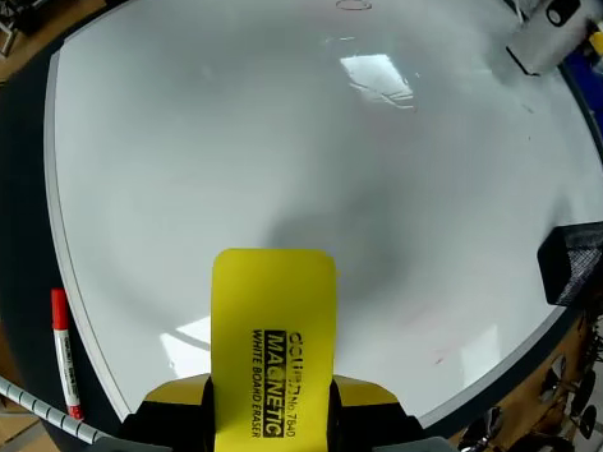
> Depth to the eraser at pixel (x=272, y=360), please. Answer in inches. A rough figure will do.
Depth: 3 in.
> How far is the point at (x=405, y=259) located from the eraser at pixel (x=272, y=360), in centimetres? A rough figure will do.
I'd say 14 cm.
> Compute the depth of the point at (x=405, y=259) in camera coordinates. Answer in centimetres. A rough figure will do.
19 cm from the camera.
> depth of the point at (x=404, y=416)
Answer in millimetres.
That's 62 mm.
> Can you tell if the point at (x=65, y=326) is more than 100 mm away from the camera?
Yes
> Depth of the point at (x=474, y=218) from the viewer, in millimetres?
Looks like 206 mm.
